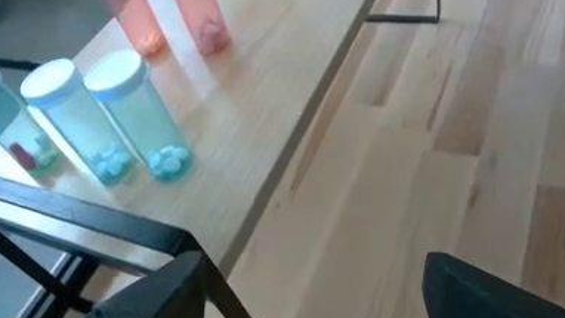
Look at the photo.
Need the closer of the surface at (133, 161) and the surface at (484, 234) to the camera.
The surface at (133, 161).
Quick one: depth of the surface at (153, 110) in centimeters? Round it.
Approximately 22 centimetres.
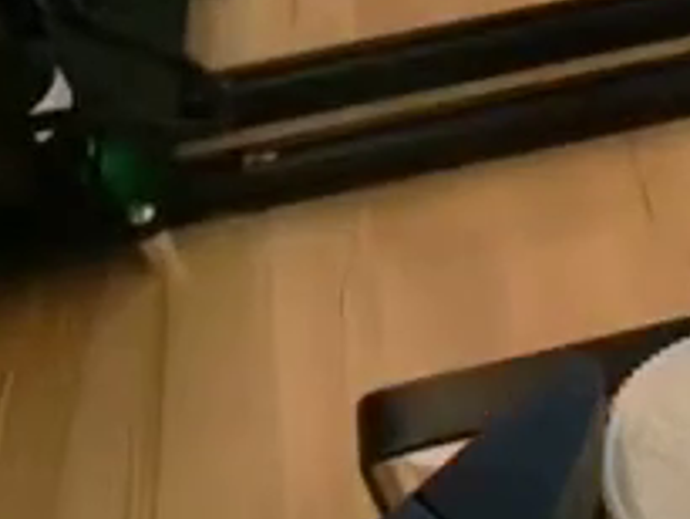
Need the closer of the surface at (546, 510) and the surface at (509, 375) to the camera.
The surface at (546, 510).
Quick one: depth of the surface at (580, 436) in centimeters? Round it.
Approximately 8 centimetres.
